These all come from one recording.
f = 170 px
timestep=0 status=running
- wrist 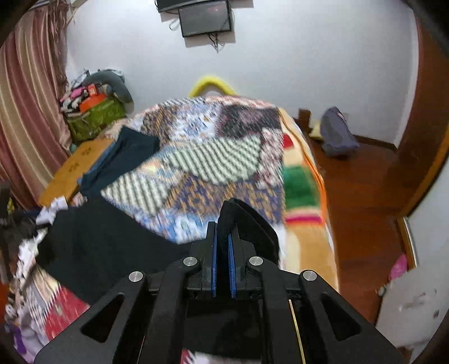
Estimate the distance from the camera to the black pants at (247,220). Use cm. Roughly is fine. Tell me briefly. Looks like 12 centimetres.
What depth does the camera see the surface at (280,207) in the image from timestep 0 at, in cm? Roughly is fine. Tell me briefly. I'd estimate 35 centimetres.
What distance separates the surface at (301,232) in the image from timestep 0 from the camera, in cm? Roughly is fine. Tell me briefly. It's about 27 centimetres away.
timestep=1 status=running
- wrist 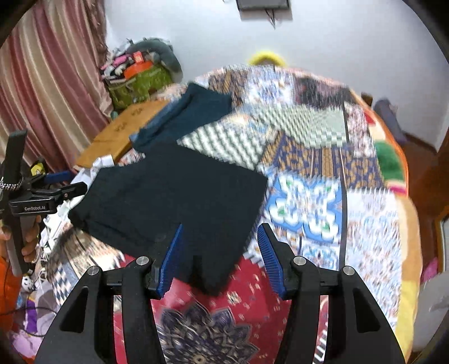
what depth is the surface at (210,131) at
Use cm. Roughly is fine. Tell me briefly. It's 39 centimetres away.
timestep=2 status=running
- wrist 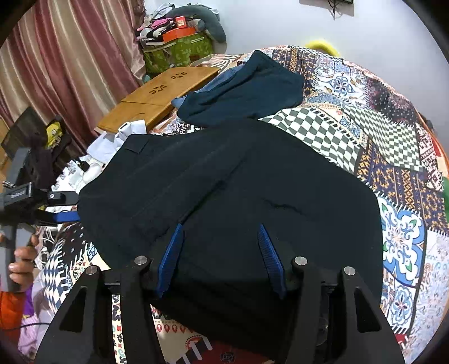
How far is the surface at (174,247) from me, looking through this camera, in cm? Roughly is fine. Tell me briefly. Roughly 9 centimetres from the viewpoint.
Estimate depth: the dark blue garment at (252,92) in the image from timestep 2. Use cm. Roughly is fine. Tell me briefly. 39 centimetres from the camera.
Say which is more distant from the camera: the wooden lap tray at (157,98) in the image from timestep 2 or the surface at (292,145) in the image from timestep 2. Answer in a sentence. The more distant is the wooden lap tray at (157,98) in the image from timestep 2.
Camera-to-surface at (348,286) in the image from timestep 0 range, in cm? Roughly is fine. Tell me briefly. Depth: 60 centimetres.
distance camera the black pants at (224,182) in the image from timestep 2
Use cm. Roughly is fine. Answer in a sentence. The camera is 17 centimetres from the black pants at (224,182) in the image from timestep 2.
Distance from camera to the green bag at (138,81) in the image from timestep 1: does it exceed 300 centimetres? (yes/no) no
